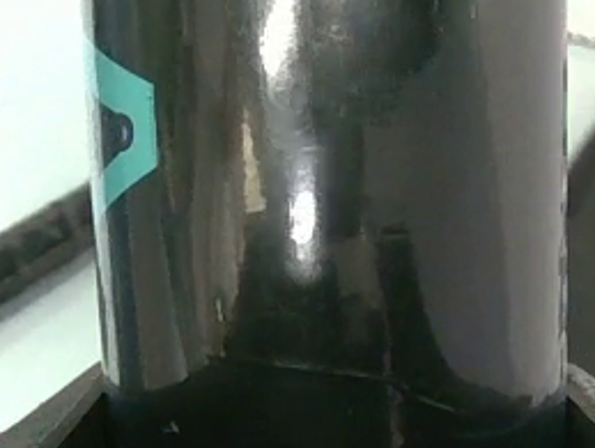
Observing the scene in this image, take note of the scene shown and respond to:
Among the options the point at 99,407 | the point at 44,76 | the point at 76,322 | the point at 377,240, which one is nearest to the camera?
the point at 377,240

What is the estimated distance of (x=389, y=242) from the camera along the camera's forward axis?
0.101 meters

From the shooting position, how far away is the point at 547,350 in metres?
0.113

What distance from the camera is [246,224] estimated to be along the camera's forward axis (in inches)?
4.00

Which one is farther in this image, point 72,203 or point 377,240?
point 72,203

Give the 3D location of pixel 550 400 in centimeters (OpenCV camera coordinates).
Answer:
(3.3, 2.3, 11.4)

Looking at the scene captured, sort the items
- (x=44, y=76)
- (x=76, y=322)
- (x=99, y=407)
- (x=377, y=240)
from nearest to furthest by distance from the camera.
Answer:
(x=377, y=240) → (x=99, y=407) → (x=76, y=322) → (x=44, y=76)

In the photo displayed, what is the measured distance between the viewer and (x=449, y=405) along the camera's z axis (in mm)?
104

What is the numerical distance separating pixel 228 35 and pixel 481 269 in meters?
0.039

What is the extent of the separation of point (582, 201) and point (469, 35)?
1.223ft

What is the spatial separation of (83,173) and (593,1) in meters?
0.376

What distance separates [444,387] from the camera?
0.103 metres

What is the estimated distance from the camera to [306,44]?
0.324 feet

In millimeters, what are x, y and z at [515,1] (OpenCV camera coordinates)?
(26, -26, 106)

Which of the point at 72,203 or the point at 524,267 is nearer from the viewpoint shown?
the point at 524,267

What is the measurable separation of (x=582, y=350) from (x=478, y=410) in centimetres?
30.8

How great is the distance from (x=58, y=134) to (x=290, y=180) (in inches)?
12.26

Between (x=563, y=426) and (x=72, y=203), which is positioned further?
(x=72, y=203)

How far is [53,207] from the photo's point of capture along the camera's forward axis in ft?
1.138

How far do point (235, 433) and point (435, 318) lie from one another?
0.027 meters

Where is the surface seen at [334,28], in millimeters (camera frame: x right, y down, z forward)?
(4, -21, 98)

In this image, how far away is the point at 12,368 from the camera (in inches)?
12.65

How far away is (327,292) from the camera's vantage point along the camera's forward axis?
10.1 centimetres
